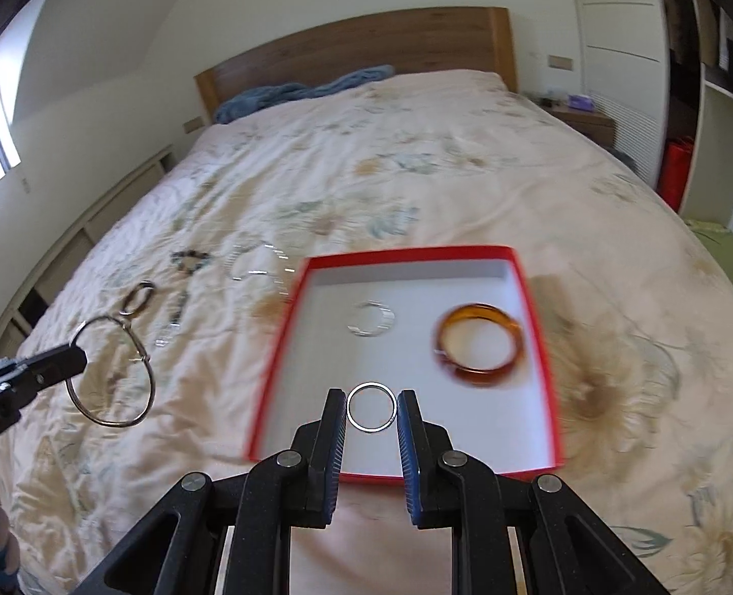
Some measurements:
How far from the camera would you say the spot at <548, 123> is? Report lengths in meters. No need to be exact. Approx. 0.67 meters.
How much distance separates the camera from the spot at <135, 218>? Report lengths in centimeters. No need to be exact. Approx. 86 centimeters.
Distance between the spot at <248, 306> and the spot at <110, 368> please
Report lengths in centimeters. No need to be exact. Approx. 25 centimeters.
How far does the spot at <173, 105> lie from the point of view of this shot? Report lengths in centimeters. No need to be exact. Approx. 156 centimeters.
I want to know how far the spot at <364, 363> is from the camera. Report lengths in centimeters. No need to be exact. Approx. 26 centimeters.
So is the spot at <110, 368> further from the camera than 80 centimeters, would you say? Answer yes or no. No.
